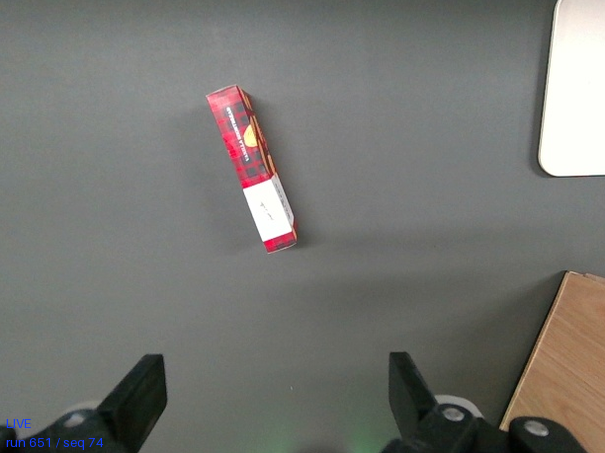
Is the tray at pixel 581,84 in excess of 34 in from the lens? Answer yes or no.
No.
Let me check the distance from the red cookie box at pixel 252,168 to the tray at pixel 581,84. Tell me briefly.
approx 19.5 in
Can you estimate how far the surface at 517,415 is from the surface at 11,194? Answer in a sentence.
I'd say 35.1 in.
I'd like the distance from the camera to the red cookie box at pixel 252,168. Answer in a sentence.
The camera is 19.6 in from the red cookie box at pixel 252,168.
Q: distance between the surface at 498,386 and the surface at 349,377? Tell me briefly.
Close to 10.3 in.
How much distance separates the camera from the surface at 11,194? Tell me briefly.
Roughly 23.1 in.
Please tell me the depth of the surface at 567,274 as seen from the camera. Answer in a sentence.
That's 24.4 in.
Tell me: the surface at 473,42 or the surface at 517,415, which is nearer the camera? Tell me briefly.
Looks like the surface at 473,42.
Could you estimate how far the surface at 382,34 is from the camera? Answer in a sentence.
The surface at 382,34 sits about 21.6 in away.
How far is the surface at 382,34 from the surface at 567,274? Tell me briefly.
Roughly 18.9 in.
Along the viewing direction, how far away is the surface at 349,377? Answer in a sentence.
It's roughly 25.9 in from the lens.
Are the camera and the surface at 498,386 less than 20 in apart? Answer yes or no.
No.
